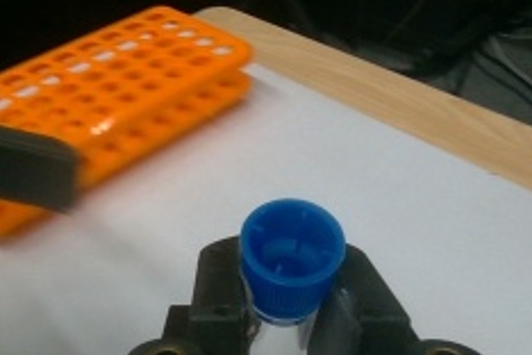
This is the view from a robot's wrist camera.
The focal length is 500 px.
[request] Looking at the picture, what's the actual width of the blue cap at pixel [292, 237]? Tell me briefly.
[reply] Best guess: 17 millimetres.
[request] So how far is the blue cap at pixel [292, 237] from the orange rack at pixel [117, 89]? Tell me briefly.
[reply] Somewhere around 303 millimetres.
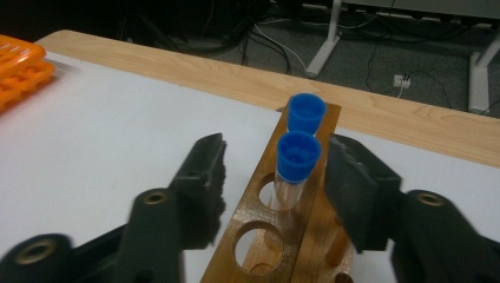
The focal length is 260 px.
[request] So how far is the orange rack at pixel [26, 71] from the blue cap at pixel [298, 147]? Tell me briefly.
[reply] Somewhere around 409 millimetres.
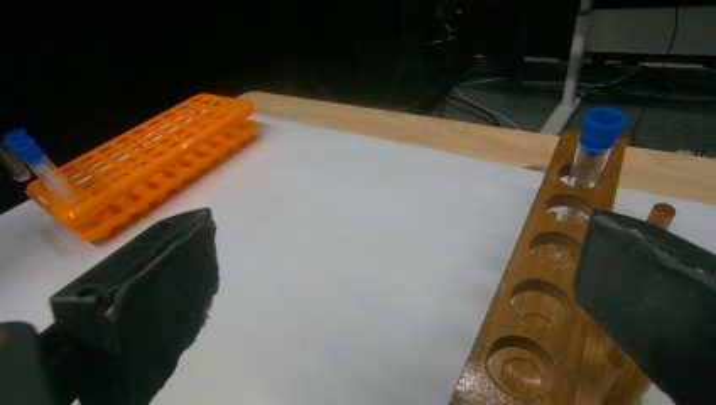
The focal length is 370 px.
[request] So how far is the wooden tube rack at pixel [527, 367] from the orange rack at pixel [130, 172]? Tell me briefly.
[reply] Somewhere around 402 millimetres.
